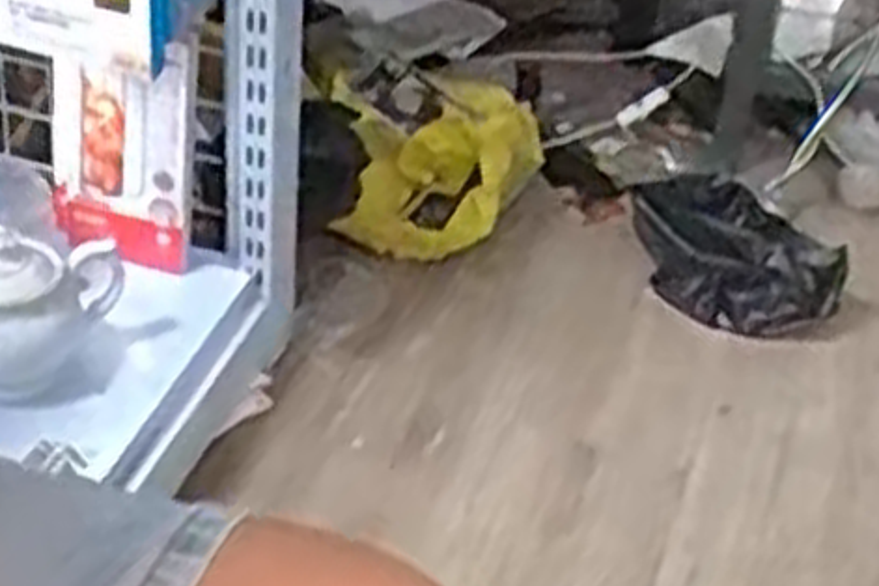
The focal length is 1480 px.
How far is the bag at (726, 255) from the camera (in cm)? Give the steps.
Edge pixels: (632, 186), (835, 312)
Physical size ≈ 22.5 cm
Size in the image = sqrt((835 - 632)^2 + (312 - 186)^2) = 239 px
Depth = focal length * physical size / size in the image = 1480 * 22.5 / 239 = 139.3 cm
